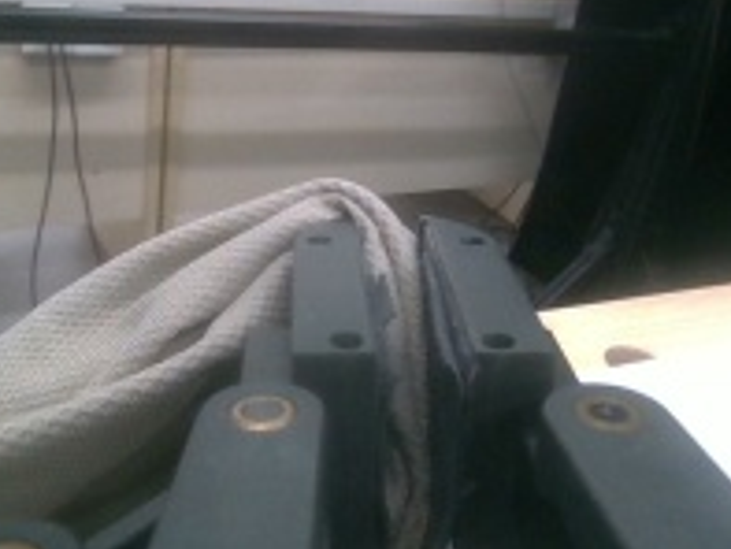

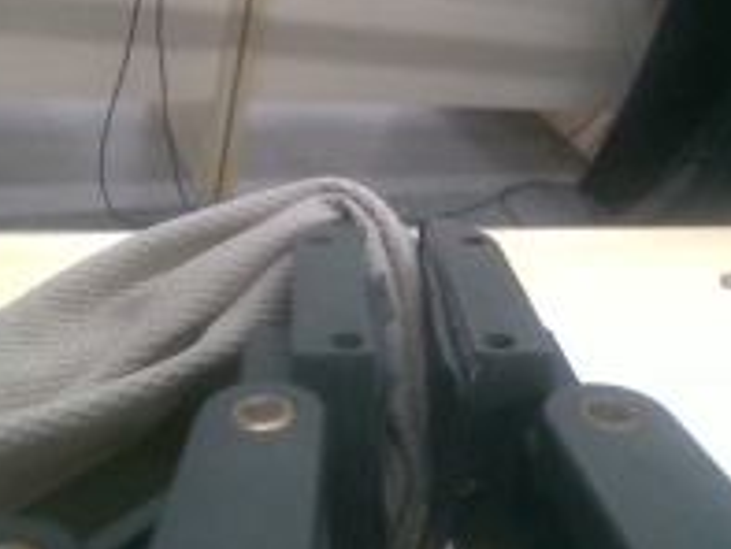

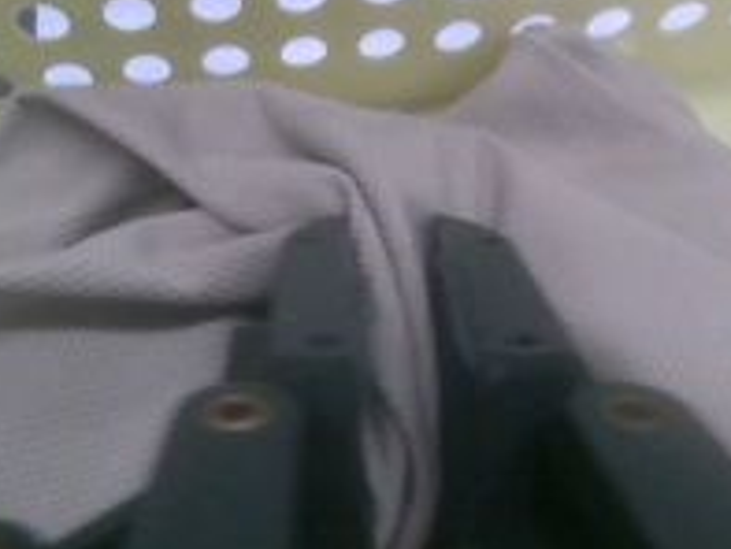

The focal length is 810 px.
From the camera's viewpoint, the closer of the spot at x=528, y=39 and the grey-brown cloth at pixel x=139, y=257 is the grey-brown cloth at pixel x=139, y=257.
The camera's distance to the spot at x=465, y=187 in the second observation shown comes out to 203.4 cm.
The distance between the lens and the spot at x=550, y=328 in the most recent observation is 8.2 cm.
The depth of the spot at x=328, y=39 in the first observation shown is 116.9 cm.
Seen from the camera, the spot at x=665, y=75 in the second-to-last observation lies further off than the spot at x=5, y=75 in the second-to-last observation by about 29.4 cm.
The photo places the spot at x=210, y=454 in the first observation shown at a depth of 6.5 cm.
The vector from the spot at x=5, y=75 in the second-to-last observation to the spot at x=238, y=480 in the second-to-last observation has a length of 143.6 cm.
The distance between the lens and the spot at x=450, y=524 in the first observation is 8.5 cm.
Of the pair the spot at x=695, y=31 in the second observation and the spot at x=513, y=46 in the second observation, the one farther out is the spot at x=513, y=46 in the second observation.
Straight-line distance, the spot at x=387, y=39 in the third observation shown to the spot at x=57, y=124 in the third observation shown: 6.5 cm.
